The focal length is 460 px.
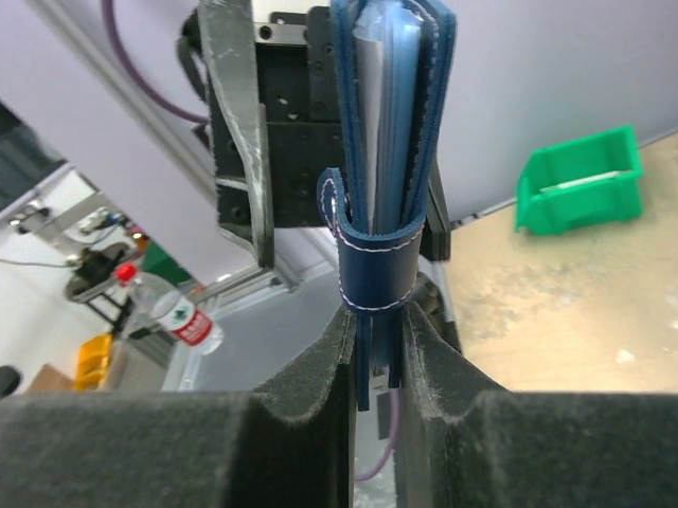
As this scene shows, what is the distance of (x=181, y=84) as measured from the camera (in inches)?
28.51

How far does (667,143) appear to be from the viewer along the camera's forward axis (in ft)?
2.16

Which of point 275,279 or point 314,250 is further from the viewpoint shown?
point 275,279

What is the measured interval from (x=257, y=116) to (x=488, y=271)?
570 mm

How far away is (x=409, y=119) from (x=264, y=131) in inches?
4.04

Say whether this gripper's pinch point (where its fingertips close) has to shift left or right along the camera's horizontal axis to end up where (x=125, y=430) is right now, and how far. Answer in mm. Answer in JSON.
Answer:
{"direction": "left", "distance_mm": 29}

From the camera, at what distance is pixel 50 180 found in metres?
1.15

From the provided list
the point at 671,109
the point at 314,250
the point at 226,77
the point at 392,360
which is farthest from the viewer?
the point at 314,250

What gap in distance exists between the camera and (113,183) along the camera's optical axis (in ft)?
3.18

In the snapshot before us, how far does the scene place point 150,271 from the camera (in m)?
1.24

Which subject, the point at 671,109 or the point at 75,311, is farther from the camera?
the point at 75,311

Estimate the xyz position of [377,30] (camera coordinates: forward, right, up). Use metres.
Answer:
(0.078, 0.007, 0.038)

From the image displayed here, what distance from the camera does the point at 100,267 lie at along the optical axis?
159.4 centimetres

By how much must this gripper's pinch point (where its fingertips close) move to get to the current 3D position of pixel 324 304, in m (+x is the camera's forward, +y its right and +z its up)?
(0.698, -0.037, -0.074)

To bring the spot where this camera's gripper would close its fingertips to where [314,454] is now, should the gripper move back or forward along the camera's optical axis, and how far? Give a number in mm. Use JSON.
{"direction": "back", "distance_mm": 97}

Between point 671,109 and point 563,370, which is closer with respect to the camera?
point 563,370

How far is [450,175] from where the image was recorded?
79.6 cm

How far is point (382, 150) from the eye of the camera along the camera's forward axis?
0.09m

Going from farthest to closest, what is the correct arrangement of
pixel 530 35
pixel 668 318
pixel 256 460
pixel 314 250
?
pixel 314 250
pixel 530 35
pixel 668 318
pixel 256 460

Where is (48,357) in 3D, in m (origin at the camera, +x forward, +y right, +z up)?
(2.704, -1.611, -0.577)

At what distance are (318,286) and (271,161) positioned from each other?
27.01 inches

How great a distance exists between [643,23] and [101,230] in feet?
4.86

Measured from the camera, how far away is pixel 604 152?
0.65 meters

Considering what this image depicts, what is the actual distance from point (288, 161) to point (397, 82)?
0.15m

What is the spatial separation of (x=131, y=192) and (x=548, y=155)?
79.6cm

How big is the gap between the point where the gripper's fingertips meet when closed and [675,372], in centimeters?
45.6

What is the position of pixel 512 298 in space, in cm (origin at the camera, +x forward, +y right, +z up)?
(62.0, 24.2, -6.3)
